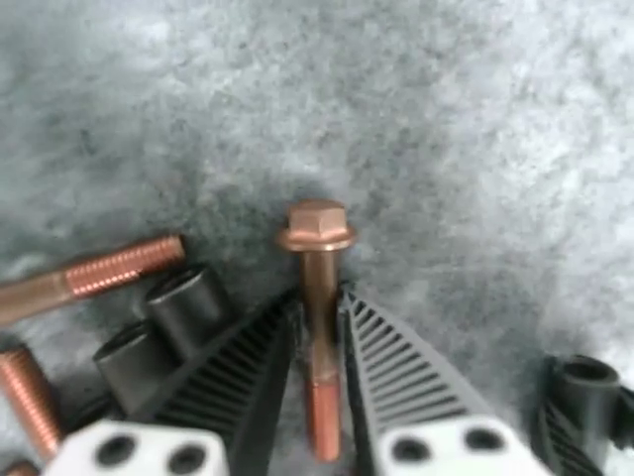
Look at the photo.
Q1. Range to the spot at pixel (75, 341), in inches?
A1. Depth: 4.5 inches.

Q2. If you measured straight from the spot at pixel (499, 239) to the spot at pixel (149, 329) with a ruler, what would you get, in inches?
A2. Around 3.7 inches, point to point.

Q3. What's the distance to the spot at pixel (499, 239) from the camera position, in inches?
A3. The depth is 4.8 inches.

